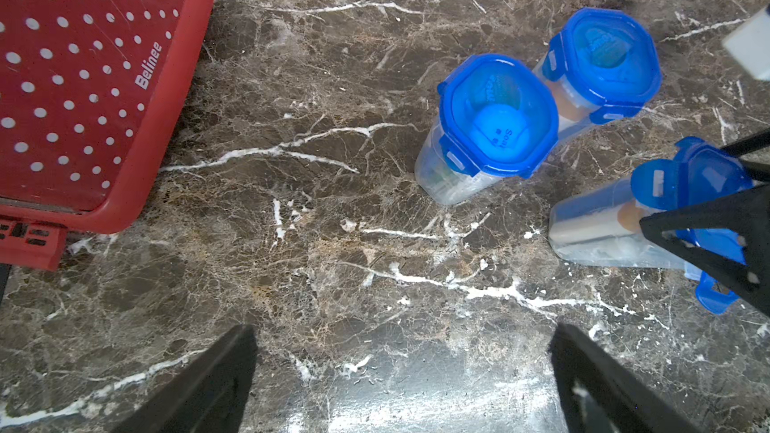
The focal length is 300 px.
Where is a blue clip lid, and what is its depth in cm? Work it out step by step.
Position in the image: (498, 107)
Endpoints: (498, 54), (498, 176)
Size in pixels = 176 - 54 = 122 px
Real size ~ 8.5 cm
Distance = focal length * real size / size in pixels = 300 * 8.5 / 122 = 20.9 cm
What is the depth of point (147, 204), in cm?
29.5
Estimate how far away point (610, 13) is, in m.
0.246
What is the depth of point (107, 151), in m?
0.247
